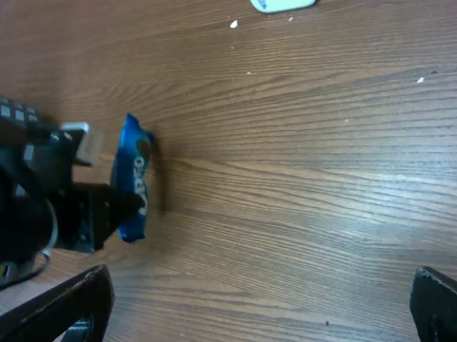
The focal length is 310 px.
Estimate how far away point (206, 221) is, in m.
0.43
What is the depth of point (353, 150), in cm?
35.4
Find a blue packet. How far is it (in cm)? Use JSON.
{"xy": [136, 141], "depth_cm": 43.2}
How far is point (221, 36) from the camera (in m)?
0.46
